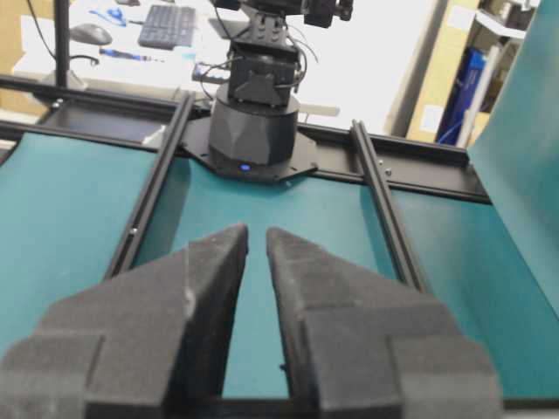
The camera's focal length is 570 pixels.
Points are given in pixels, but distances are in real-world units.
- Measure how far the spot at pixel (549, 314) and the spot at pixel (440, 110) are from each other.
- 196.9 centimetres
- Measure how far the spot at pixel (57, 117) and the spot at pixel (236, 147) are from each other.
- 30.6 centimetres
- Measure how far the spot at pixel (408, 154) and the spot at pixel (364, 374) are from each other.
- 95.6 centimetres
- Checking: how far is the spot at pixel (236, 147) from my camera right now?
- 79.1 centimetres
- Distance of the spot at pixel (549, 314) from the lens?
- 65.2 centimetres
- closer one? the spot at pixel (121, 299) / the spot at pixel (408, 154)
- the spot at pixel (121, 299)
